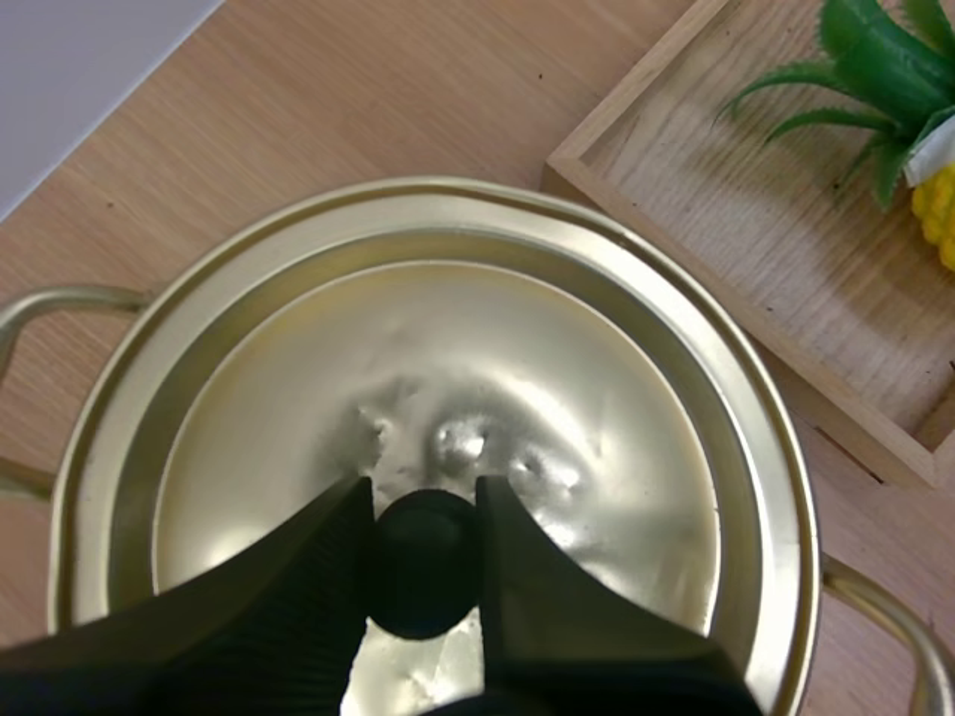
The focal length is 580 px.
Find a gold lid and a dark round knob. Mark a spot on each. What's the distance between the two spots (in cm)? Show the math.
Gold lid: at (464, 373), depth ≈ 14.1 cm
Dark round knob: at (421, 586), depth ≈ 11.3 cm
Offset across the image ≈ 4.1 cm
Depth offset = 14.1 - 11.3 = 2.8 cm
Total distance = √(offset across the image² + depth offset²) = √(4.1² + 2.8²) = 5.0 cm
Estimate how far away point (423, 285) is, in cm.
14.3
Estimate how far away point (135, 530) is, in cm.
13.7
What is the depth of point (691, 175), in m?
0.207
